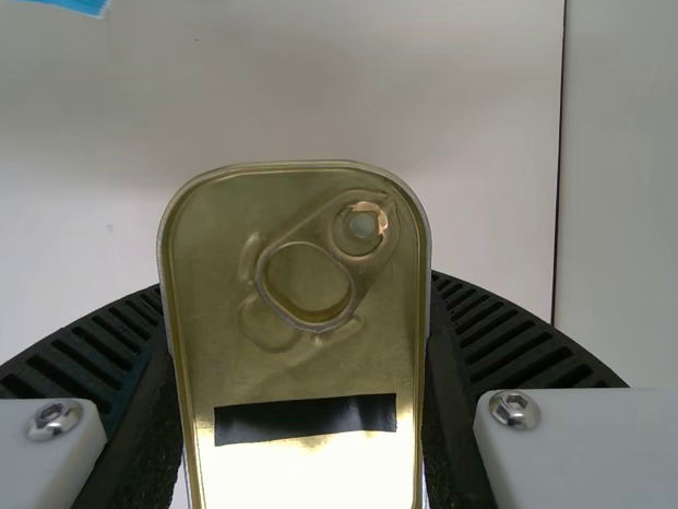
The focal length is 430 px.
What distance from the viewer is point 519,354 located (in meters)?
0.083

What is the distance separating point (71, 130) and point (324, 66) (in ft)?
0.383

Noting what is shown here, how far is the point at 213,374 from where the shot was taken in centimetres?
8.7

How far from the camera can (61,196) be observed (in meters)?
0.189

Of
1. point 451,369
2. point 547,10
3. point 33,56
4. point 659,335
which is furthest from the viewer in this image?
point 659,335

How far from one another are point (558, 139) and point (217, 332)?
20.7 centimetres

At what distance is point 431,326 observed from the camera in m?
0.092

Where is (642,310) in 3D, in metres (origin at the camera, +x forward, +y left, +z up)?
(0.234, -0.168, -0.031)

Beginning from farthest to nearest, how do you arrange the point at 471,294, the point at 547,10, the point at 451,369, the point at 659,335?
1. the point at 659,335
2. the point at 547,10
3. the point at 471,294
4. the point at 451,369

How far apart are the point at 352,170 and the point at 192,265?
1.41 inches

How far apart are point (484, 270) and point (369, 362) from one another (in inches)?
5.88

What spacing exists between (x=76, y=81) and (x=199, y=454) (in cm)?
17.4

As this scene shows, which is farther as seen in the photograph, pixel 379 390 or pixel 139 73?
pixel 139 73

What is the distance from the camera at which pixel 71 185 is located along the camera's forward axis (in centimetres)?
18.9

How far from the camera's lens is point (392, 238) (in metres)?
0.084

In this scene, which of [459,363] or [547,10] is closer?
[459,363]

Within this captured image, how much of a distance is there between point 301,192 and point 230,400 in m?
0.045

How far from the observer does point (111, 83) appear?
0.188m

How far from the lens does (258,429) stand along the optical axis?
9.0 centimetres

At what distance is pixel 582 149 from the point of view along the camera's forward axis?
0.722ft

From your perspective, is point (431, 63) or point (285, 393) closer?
point (285, 393)

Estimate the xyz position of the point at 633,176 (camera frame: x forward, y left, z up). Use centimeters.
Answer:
(21.8, -15.2, 4.0)

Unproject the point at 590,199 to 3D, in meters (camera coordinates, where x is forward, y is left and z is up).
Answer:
(0.224, -0.133, 0.029)
